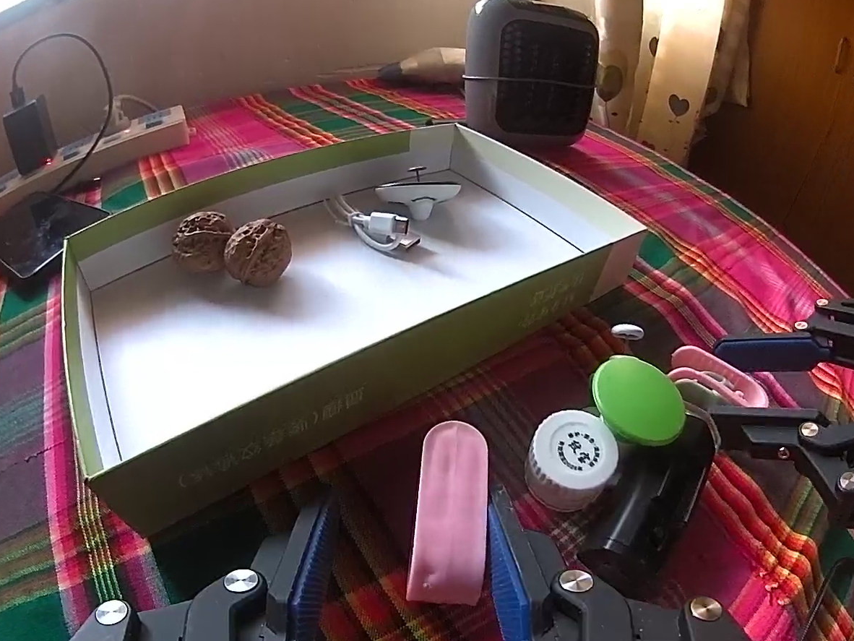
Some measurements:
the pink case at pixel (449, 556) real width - 1.8 centimetres.
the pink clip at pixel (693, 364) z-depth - 17.1 centimetres.
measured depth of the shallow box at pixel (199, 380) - 15.3 centimetres.
